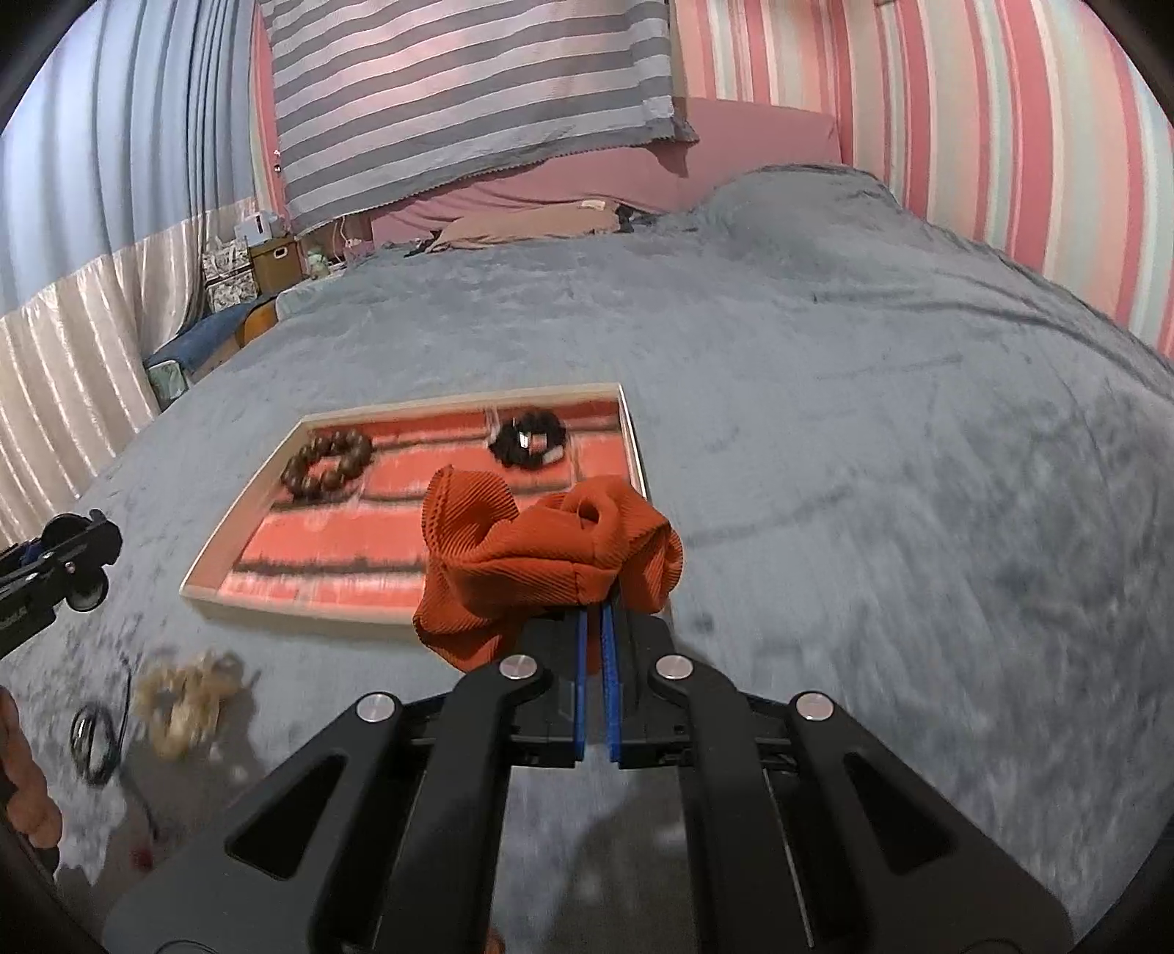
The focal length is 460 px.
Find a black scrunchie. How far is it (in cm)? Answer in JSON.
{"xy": [515, 445], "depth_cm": 37.4}
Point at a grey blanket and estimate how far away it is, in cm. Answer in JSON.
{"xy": [910, 465], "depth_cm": 30.1}
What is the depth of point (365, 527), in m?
0.321
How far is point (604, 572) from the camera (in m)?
0.102
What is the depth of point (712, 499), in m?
0.324
